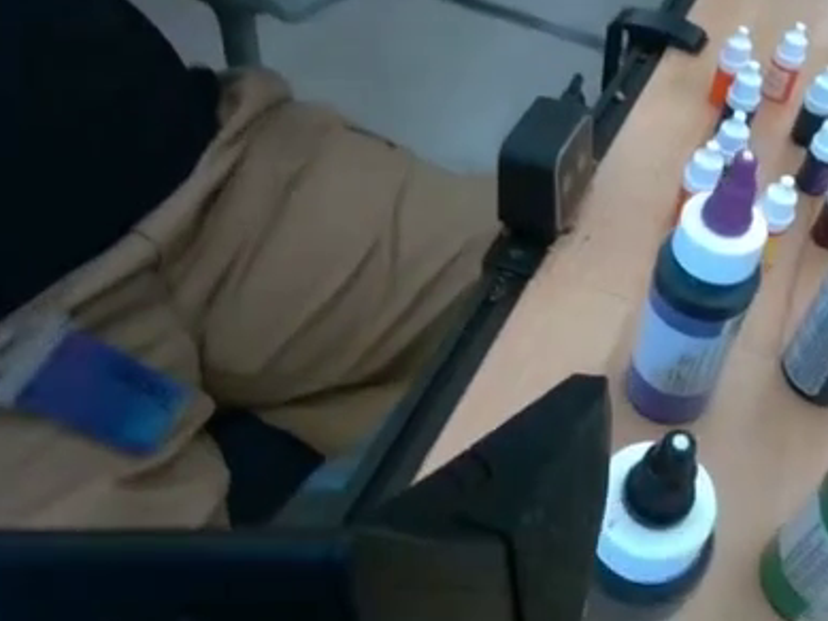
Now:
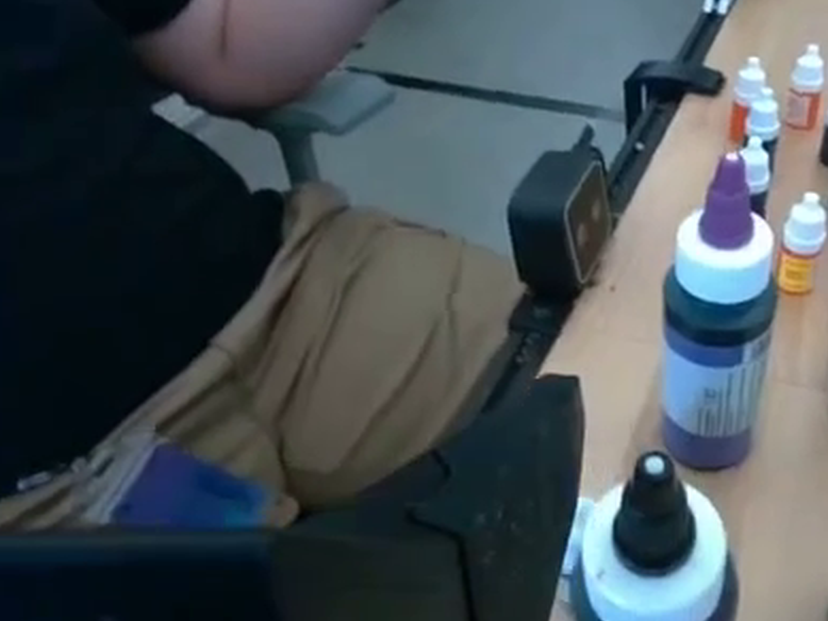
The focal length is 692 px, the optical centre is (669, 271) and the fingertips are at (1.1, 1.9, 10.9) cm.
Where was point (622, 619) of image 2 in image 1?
[622, 561]
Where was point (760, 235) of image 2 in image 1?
[758, 227]
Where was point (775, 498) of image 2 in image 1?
[723, 451]
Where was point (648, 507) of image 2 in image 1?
[666, 475]
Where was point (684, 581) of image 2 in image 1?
[680, 537]
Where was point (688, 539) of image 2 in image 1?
[689, 503]
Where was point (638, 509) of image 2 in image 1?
[658, 476]
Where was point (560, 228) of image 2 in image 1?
[550, 177]
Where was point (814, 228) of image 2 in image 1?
[785, 209]
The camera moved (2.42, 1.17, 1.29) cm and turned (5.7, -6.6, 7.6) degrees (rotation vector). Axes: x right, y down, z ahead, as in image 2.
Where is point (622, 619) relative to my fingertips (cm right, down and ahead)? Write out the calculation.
Same point in image 1: (622, 561)
Lens distortion: small
Corrected for the turn = (622, 561) rotated by (-5.7, 6.6, -7.6) degrees = (747, 645)
Disparity in x = 747 − 622 = 125 px
Pixels from centre = 747 − 669 = 78 px
Depth = (focal length × move right − pixels from centre × move ahead) / disparity = (692 × 2.42 − 78 × 1.29) / 125 = (1674.64 − 100.62) / 125 = 1574.02 / 125 = 12.6 cm
Right of the camera = (x − centre x) × depth / focal length = (622 − 669) × 12.6 / 692 = -0.9 cm
Down from the camera = (y − centre y) × depth / focal length = (619 − 271) × 12.6 / 692 = 6.3 cm
From the fingertips = (right, down, depth) − fingertips = (-0.9, 6.3, 12.6) − (1.1, 1.9, 10.9) = (-2.0, 4.4, 1.7) cm
Would the fingertips close on that exact spot? no
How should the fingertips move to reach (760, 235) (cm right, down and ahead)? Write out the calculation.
Same point in image 1: (758, 227)
Lens distortion: small
Corrected for the turn = (758, 227) rotated by (-5.7, 6.6, -7.6) degrees = (838, 279)
Disparity in x = 838 − 760 = 78 px
Pixels from centre = 838 − 669 = 169 px
Depth = (focal length × move right − pixels from centre × move ahead) / disparity = (692 × 2.42 − 169 × 1.29) / 78 = (1674.64 − 218.01) / 78 = 1456.63 / 78 = 18.7 cm
Right of the camera = (x − centre x) × depth / focal length = (760 − 669) × 18.7 / 692 = 2.5 cm
Down from the camera = (y − centre y) × depth / focal length = (235 − 271) × 18.7 / 692 = -1.0 cm
From the fingertips = (right, down, depth) − fingertips = (2.5, -1.0, 18.7) − (1.1, 1.9, 10.9) = (1.4, -2.9, 7.8) cm
Would the fingertips close on that exact spot? no
